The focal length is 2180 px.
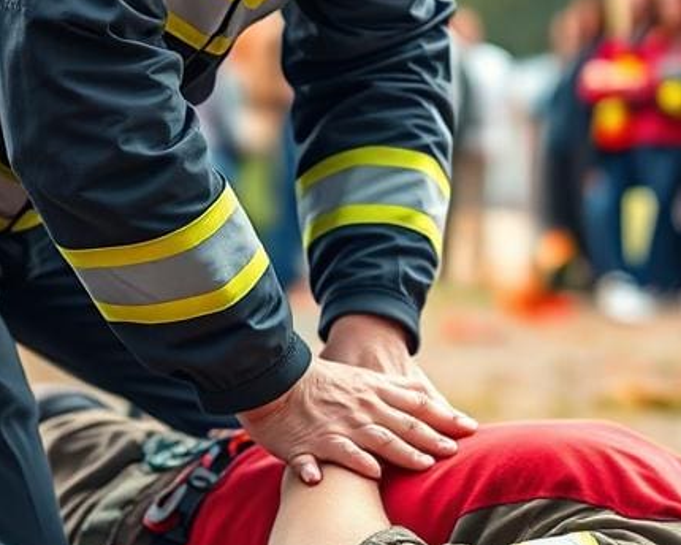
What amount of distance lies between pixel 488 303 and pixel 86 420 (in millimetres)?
11794

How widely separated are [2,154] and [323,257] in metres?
0.65

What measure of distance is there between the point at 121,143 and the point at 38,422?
97 cm

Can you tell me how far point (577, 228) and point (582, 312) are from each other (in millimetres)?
2758

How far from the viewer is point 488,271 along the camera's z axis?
19344 mm

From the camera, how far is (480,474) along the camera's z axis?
3.40 meters

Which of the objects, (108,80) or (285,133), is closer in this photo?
(108,80)

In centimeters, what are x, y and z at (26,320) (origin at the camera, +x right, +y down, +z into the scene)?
(-57, 9, 401)

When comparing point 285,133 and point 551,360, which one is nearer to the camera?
point 551,360

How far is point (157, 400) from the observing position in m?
4.03

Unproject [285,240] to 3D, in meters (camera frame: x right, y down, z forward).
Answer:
(-0.37, -0.22, 15.02)

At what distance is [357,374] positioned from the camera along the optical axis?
3.46 m

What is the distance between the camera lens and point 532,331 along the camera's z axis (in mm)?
12751

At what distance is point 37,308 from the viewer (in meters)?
3.96

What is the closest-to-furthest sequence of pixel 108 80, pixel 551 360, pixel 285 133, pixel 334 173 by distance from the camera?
pixel 108 80 → pixel 334 173 → pixel 551 360 → pixel 285 133

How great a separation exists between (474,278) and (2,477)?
604 inches

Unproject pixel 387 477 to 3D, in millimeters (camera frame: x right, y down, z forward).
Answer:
(74, 325, 3439)

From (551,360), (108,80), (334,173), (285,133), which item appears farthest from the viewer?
(285,133)

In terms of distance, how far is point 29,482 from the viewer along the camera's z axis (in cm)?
355

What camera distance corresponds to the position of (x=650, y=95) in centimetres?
1427

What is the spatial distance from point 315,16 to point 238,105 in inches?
424

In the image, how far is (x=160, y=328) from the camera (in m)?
3.19
